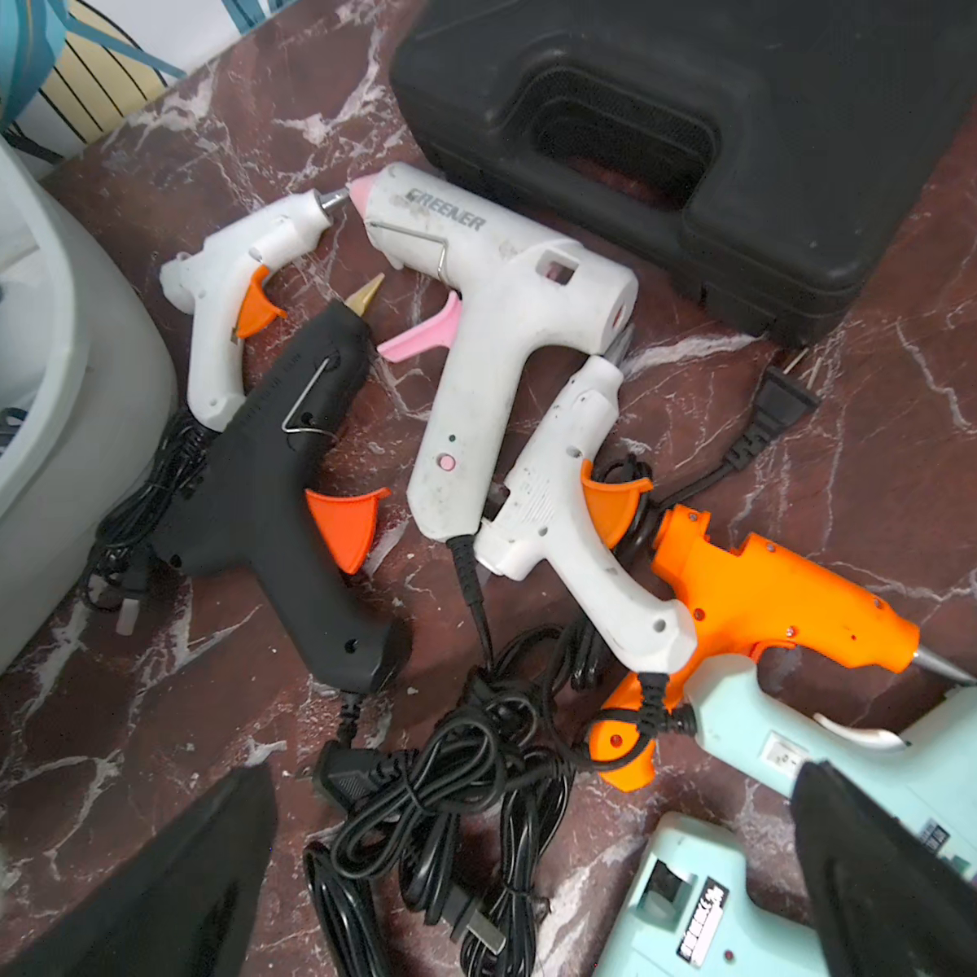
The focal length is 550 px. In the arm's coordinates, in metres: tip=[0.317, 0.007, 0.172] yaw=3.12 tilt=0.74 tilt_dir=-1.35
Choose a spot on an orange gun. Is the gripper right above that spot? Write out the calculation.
Orange gun: pixel (762, 598)
Going straight down, the gripper lands at: (600, 703)
Error right in the image ~ 0.065 m
Error up in the image ~ 0.038 m
Image right, in the arm's axes = (cos(yaw), sin(yaw)) = (cos(3.12), sin(3.12)) = (-1.000, 0.022)
Image up, in the arm's axes = (-sin(yaw), cos(yaw)) = (-0.022, -1.000)
Move = error right * image right + error up * image up = 0.065 * (-1.000, 0.022) + 0.038 * (-0.022, -1.000) = (-0.066, -0.037) m
Target = tip + move = (0.317, 0.007) + (-0.066, -0.037) = (0.251, -0.030) m
Length of the move = sqrt((-0.066)**2 + (-0.037)**2) = 0.076 m
Lined up (within 0.02 m)? 0.076 >= 0.02, so no
